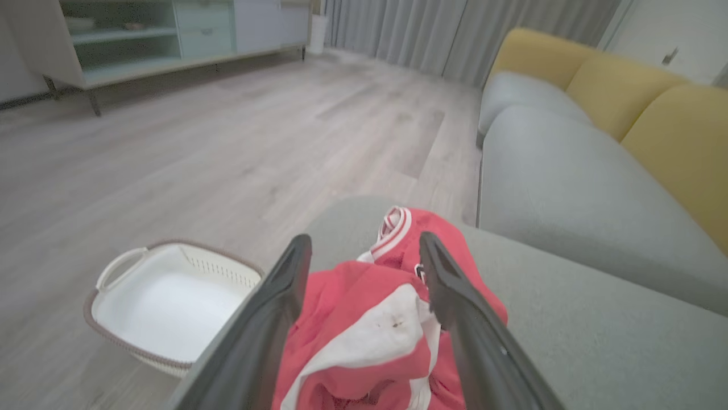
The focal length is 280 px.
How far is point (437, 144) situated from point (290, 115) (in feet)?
3.015

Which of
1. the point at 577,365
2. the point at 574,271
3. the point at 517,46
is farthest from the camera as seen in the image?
the point at 517,46

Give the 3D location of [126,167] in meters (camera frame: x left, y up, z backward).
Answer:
(0.911, 0.192, -1.035)

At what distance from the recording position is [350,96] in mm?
2169

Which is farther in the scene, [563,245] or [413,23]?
[413,23]

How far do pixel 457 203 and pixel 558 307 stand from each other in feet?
2.992

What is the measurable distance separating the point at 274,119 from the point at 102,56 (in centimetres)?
92.7

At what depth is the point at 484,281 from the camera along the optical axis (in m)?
0.390

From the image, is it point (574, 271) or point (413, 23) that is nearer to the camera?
point (574, 271)

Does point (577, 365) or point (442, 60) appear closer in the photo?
point (577, 365)

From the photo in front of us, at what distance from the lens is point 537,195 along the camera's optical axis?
70.7 centimetres

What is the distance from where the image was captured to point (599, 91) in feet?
5.590

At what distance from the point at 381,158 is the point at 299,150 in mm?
417

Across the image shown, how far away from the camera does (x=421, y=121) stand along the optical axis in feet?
6.644

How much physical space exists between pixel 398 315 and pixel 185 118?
1.671 meters

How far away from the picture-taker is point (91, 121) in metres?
1.241

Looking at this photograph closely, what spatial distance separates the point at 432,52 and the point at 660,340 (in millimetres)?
3728

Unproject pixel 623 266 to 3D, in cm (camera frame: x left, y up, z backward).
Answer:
(-58.2, -11.2, -59.9)

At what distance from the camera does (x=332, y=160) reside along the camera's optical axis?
134.8 cm

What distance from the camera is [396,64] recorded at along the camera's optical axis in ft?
11.601

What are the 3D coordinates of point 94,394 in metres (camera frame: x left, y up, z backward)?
(0.521, -0.343, -0.502)

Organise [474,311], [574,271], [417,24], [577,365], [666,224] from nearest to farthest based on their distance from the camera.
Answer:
1. [474,311]
2. [577,365]
3. [574,271]
4. [666,224]
5. [417,24]

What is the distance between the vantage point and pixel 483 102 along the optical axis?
6.783ft
